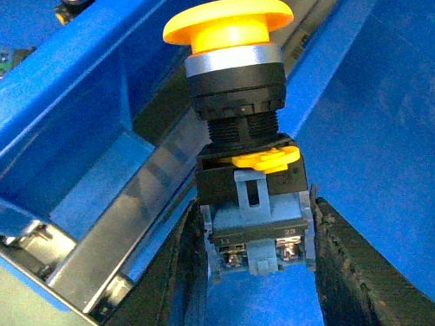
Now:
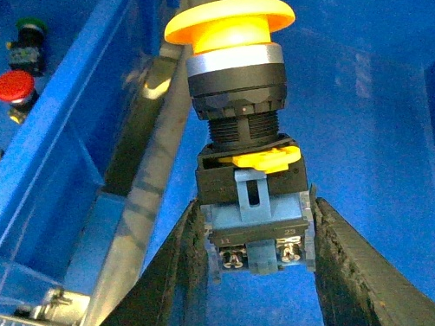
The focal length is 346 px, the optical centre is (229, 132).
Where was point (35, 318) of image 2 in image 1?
[6, 244]
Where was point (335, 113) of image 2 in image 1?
[408, 146]
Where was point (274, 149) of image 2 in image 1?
moved
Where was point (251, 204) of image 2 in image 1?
moved
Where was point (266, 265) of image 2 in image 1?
moved
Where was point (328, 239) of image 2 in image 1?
on the gripper
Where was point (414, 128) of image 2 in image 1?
out of view
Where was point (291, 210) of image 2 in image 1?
moved
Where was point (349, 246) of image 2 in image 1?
on the gripper
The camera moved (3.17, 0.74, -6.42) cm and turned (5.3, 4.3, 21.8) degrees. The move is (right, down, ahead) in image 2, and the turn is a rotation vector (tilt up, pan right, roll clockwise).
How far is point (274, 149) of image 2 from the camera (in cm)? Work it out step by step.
Match in image 1: it moved, so can't triangulate
Estimated depth ≈ 9.1 cm
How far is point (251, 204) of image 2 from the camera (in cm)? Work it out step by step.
Match in image 1: it moved, so can't triangulate
Estimated depth ≈ 9.2 cm
